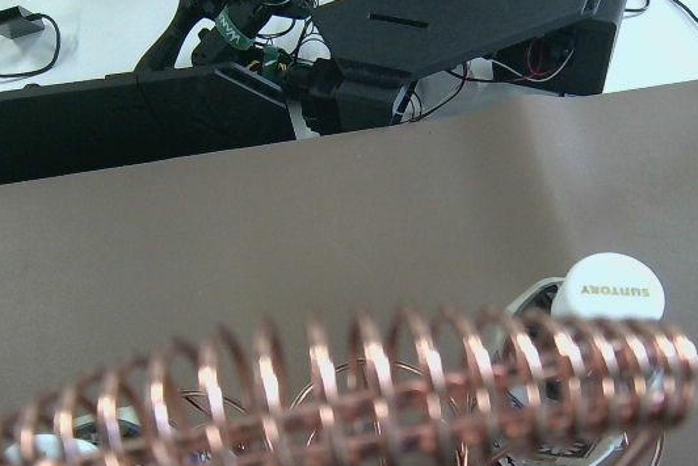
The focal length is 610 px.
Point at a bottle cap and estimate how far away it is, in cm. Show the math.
Pixel: (608, 285)
Endpoints: (560, 285), (660, 285)
Span in pixels = 660 − 560 = 100 px
Actual span ≈ 2.9 cm
Distance from the camera = focal length × actual span / span in pixels = 610 × 2.9 / 100 = 17.7 cm
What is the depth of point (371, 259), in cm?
44.5
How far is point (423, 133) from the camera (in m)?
0.491
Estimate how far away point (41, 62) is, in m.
0.701
